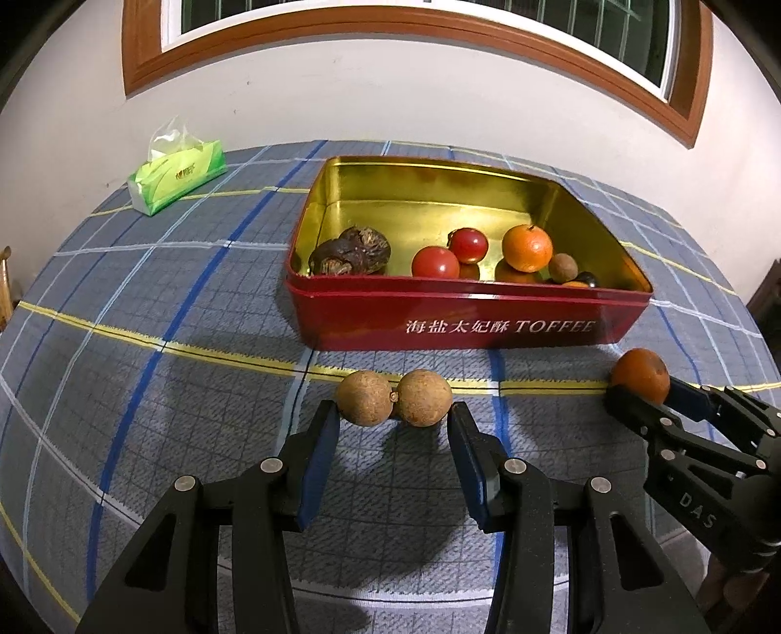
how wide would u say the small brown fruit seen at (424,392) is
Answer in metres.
0.021 m
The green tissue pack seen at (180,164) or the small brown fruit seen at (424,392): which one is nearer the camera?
the small brown fruit
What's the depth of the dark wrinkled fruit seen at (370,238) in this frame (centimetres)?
19.0 cm
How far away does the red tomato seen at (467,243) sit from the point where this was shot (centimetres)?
20.5 cm
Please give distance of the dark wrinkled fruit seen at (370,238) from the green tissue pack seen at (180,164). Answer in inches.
12.2 in
